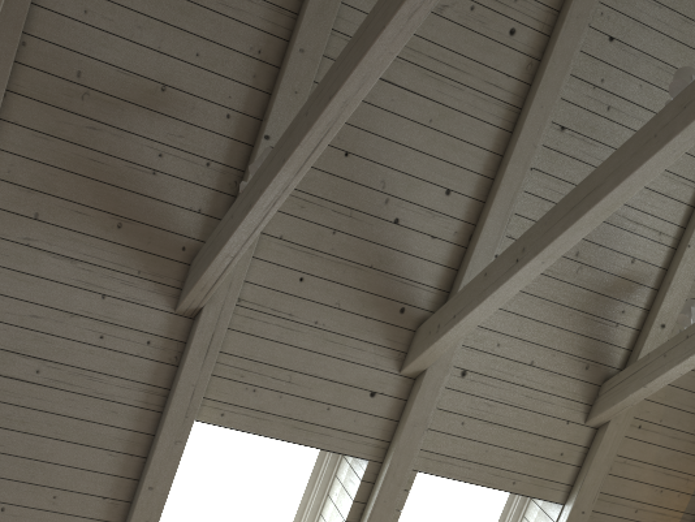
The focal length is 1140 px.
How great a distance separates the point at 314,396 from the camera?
291 cm

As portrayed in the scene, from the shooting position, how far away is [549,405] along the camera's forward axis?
10.2 feet

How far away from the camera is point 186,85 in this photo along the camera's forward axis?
2.63 meters

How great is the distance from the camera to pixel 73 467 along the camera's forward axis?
277 cm

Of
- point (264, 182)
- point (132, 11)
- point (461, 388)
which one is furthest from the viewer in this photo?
point (461, 388)

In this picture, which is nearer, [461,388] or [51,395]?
[51,395]

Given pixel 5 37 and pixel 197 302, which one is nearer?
pixel 5 37

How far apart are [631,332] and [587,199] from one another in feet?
2.90

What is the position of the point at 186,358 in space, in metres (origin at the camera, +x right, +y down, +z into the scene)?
(-0.38, 0.23, 2.74)

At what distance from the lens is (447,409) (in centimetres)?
303

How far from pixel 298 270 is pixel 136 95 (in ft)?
1.79

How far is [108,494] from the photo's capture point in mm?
2815

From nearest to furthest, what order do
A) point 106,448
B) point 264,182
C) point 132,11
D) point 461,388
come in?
point 264,182, point 132,11, point 106,448, point 461,388

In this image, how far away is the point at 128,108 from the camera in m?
2.60

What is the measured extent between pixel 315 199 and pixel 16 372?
0.79 m

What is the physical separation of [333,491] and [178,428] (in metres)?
0.57

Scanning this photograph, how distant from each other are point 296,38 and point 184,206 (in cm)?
45

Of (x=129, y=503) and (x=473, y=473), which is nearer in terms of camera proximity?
(x=129, y=503)

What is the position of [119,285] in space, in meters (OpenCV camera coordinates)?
(-0.52, 0.06, 2.69)

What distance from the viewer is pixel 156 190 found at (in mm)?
2663

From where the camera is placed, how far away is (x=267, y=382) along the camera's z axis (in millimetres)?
2860

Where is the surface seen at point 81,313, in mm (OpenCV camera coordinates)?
(-602, 123, 2685)

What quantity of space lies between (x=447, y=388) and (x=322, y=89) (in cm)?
110
